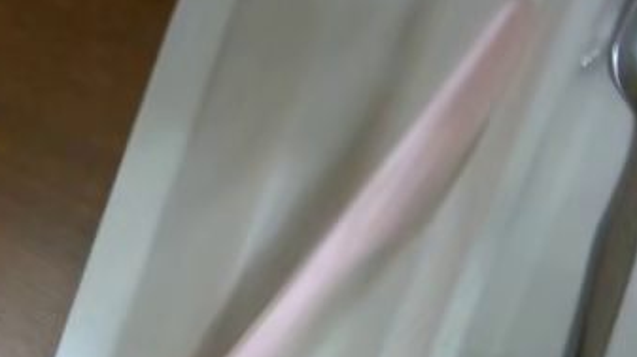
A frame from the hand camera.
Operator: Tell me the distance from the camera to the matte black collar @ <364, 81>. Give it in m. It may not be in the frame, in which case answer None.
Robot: None
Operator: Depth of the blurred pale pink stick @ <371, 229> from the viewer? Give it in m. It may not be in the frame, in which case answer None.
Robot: 0.195
